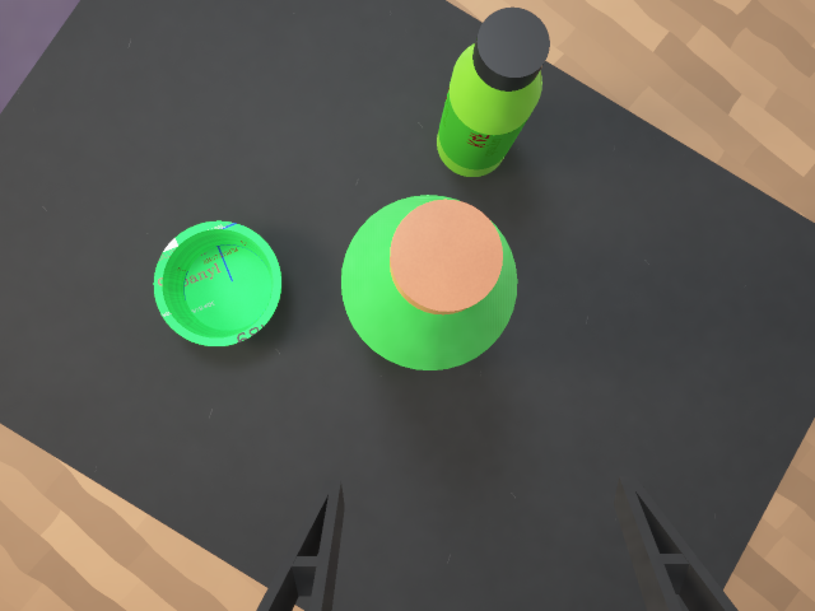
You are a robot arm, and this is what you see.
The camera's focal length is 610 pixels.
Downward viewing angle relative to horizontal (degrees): 85 deg
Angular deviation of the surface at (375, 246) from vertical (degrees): 26 deg
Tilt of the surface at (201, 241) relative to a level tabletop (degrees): 77 deg
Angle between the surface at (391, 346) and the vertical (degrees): 26 deg
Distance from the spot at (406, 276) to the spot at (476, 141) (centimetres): 16.8 cm
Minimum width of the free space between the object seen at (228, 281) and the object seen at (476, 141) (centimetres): 11.2 cm
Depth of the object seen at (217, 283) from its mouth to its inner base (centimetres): 2.2 cm
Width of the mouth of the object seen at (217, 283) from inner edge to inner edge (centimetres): 5.9 cm
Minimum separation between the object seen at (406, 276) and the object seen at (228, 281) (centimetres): 4.1 cm
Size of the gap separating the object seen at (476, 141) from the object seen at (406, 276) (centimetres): 5.4 cm
